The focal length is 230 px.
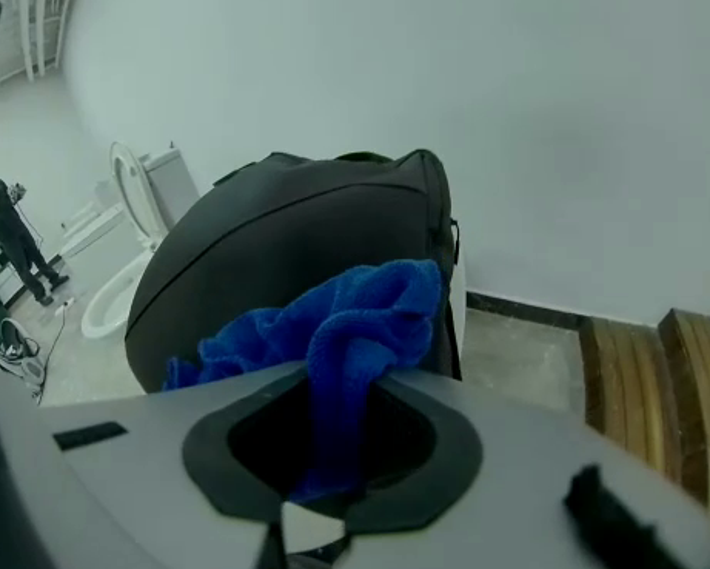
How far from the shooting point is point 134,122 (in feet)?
3.17

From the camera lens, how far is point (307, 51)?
45.6 cm

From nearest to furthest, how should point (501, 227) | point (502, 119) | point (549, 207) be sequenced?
point (502, 119), point (549, 207), point (501, 227)

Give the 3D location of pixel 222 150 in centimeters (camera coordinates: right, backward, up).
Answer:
(-60.8, -85.5, 60.5)

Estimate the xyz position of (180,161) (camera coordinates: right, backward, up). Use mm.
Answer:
(-532, -534, 364)

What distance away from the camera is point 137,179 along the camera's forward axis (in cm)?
45.0

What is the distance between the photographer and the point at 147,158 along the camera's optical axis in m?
0.50

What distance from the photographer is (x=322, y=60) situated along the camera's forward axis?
18.36 inches

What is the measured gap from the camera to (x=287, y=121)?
649 millimetres

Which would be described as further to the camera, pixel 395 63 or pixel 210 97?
pixel 210 97

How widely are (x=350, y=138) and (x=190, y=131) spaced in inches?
36.42

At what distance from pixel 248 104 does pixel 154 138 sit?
0.98 meters

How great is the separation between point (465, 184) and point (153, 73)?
1.61 m

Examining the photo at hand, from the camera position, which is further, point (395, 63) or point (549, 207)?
point (549, 207)

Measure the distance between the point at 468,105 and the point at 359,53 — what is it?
0.31m

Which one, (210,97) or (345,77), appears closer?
(345,77)

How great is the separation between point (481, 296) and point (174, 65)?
167.8cm

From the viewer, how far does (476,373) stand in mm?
739

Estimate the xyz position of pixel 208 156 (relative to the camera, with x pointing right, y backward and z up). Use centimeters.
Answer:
(-72.5, -91.0, 61.9)

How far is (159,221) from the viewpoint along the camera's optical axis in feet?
1.77

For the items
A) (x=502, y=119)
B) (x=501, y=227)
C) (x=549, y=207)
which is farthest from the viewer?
(x=501, y=227)

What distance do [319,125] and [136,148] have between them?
5.583 ft

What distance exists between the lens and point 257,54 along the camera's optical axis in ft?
1.64
